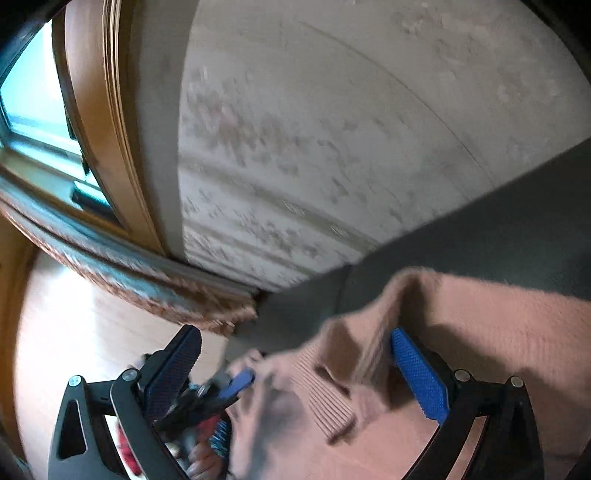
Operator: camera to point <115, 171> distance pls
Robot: 248 millimeters.
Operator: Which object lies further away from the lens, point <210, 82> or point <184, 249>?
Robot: Point <184, 249>.
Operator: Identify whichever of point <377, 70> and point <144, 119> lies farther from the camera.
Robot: Point <144, 119>.
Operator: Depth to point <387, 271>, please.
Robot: 213 millimeters.
